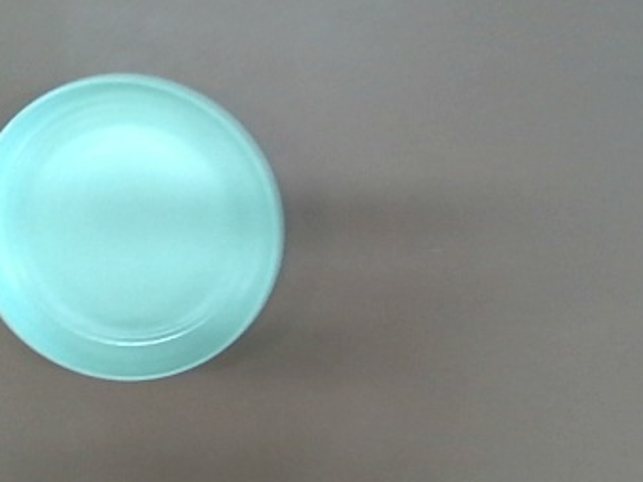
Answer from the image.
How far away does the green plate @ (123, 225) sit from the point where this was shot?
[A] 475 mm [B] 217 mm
[A]
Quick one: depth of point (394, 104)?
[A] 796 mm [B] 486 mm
[B]
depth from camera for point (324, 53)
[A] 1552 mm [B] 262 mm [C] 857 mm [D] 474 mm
[D]
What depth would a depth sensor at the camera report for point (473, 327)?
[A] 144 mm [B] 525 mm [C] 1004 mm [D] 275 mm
[B]
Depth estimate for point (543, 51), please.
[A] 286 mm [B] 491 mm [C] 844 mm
[B]
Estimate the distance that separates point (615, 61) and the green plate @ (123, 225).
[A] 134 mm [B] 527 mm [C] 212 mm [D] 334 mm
[D]
